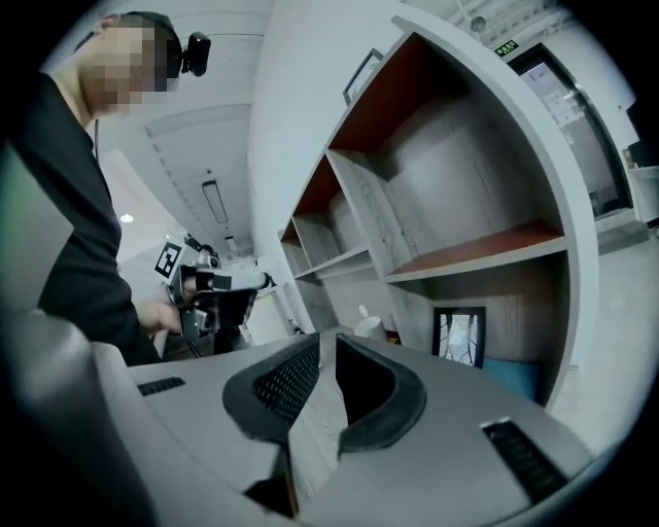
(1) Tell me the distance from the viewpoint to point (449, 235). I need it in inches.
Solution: 9.9 inches.
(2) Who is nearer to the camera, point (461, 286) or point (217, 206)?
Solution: Point (461, 286).
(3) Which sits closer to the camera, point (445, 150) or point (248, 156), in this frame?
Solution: Point (445, 150).
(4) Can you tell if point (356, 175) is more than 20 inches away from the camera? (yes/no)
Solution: No.
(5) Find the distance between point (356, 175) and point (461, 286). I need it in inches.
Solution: 12.2 inches.
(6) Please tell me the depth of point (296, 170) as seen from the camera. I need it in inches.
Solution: 27.5 inches.
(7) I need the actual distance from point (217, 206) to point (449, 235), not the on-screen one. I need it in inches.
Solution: 110.5 inches.
